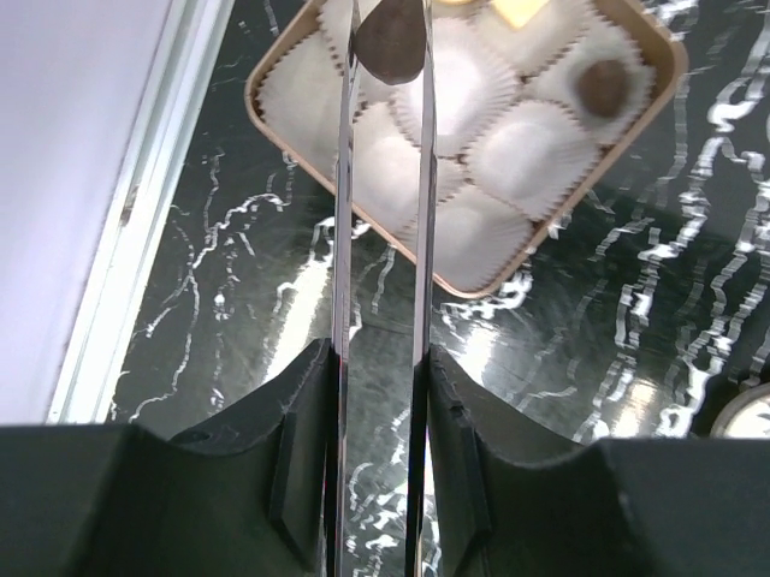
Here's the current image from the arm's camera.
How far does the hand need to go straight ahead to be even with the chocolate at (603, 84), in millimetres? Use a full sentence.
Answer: The approach-axis offset between the TCP and the chocolate at (603, 84) is 199mm.
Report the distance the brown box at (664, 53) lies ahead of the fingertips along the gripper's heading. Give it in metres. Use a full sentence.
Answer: The approach depth from the fingertips to the brown box at (664, 53) is about 0.184m.
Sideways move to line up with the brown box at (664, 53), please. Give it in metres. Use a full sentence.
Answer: The horizontal offset in the image from the tool tip to the brown box at (664, 53) is 0.153m right.
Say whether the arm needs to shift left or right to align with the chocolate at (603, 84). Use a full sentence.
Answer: To grasp the chocolate at (603, 84), the jaws have to slide right.
